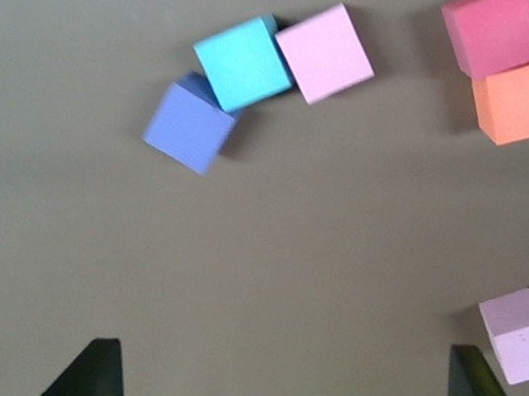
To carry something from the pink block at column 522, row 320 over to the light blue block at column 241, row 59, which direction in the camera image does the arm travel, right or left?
left
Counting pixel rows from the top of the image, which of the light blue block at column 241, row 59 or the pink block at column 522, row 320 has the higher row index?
the pink block
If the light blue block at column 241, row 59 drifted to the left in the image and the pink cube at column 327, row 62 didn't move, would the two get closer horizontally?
no
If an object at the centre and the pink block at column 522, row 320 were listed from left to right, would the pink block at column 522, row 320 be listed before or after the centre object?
after
